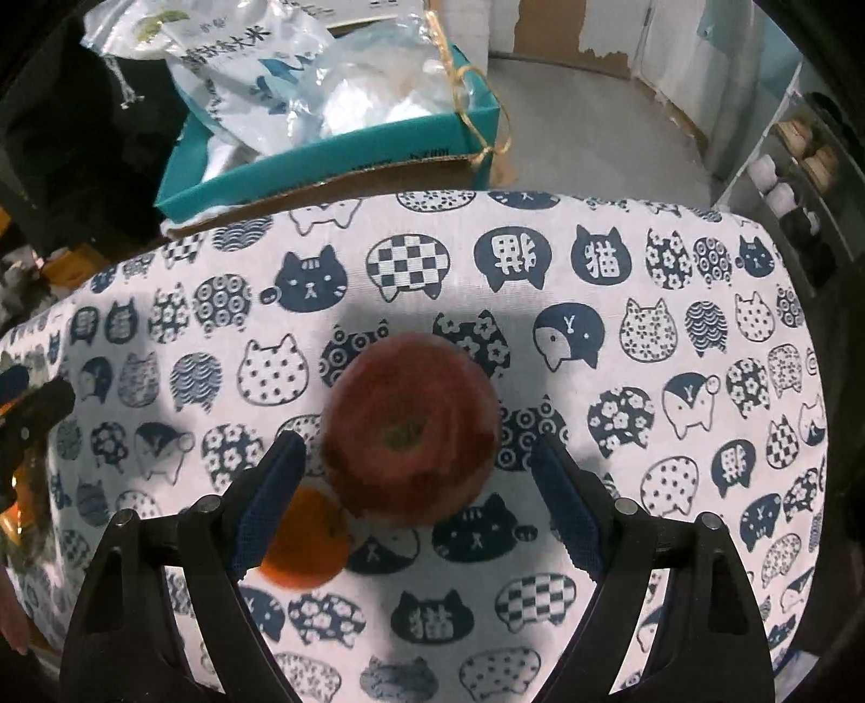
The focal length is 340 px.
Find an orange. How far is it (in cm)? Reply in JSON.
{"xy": [303, 541], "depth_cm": 10.5}
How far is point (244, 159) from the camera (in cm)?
30.4
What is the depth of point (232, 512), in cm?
6.8
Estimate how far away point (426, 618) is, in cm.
12.1
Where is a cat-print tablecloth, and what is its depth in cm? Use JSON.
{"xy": [676, 282], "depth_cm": 15.2}
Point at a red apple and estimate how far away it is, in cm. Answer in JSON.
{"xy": [411, 433], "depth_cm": 9.6}
